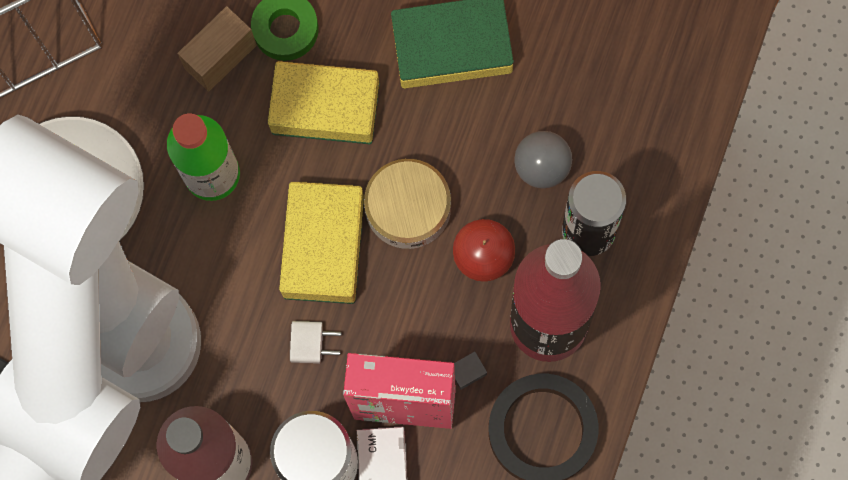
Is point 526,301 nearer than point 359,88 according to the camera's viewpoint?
Yes

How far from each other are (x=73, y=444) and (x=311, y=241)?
0.40m

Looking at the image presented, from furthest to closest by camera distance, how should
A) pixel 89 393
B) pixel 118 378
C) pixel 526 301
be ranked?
pixel 118 378, pixel 526 301, pixel 89 393

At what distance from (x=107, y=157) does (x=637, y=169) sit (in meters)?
0.53

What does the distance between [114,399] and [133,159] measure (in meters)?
0.39

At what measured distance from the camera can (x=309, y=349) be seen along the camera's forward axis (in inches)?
71.29

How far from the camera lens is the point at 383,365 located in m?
1.65

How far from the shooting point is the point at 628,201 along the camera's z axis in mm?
1852

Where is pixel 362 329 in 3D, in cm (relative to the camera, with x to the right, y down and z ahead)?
(-6.0, 8.8, 183.0)

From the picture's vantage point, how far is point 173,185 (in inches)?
73.51

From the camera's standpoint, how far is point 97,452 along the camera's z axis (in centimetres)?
149.7

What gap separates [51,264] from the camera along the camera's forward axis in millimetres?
1338

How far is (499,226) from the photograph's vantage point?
70.98 inches

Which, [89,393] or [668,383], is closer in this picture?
[89,393]

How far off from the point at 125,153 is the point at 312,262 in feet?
0.72

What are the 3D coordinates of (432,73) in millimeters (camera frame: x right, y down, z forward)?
(8, -165, 1854)

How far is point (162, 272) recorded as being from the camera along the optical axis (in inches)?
72.73
